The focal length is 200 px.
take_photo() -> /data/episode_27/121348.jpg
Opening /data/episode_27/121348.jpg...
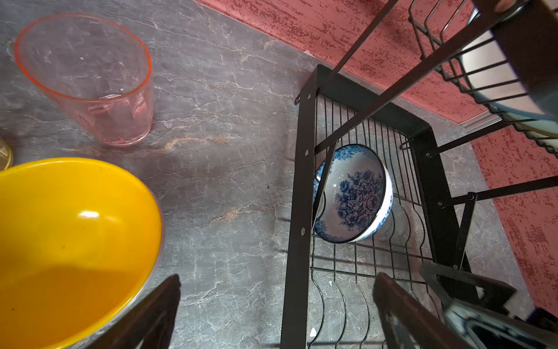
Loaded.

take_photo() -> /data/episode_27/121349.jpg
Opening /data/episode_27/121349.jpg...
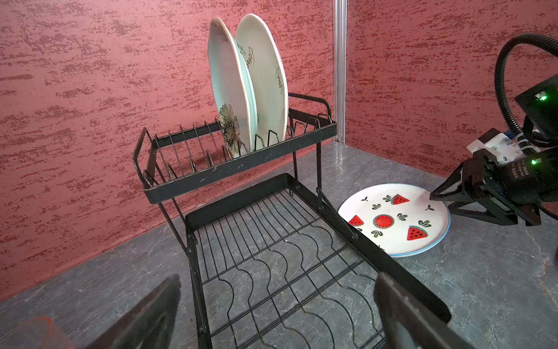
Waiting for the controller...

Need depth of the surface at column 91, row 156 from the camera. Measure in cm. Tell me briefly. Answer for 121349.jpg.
44.8cm or so.
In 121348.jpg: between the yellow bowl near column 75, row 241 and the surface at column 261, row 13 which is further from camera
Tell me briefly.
Looks like the surface at column 261, row 13.
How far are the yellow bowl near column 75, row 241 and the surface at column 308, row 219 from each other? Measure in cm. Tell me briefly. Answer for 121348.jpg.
Estimated: 21.5cm.
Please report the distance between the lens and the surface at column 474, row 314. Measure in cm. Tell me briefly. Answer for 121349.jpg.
Looks like 28.1cm.
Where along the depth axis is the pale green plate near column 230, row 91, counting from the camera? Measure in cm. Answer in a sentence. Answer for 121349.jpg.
The camera is 34.0cm from the pale green plate near column 230, row 91.
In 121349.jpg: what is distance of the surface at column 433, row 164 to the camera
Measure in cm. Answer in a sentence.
It's 61.3cm away.
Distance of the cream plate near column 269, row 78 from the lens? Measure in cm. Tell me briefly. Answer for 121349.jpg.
Close to 29.5cm.
